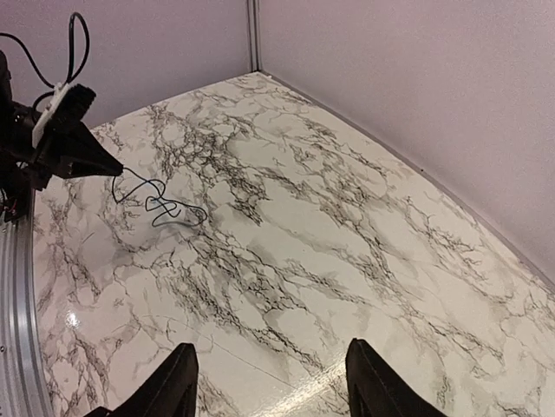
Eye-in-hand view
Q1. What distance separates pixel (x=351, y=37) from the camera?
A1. 22.0 inches

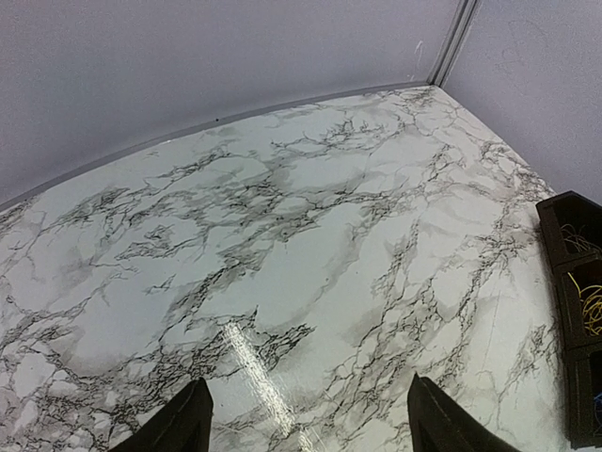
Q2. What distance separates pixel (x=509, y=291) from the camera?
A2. 13.5 inches

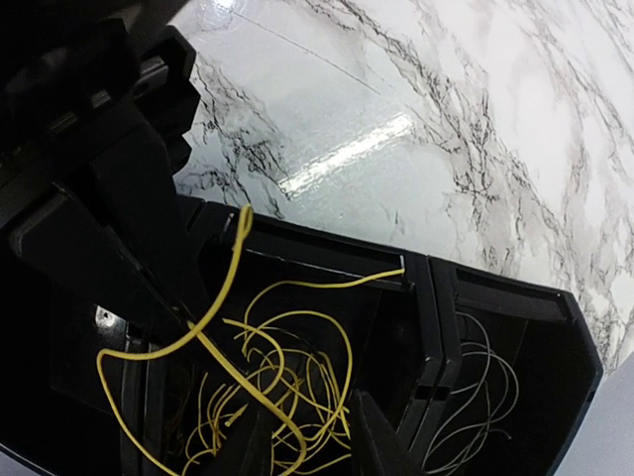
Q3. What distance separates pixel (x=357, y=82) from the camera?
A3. 7.8 inches

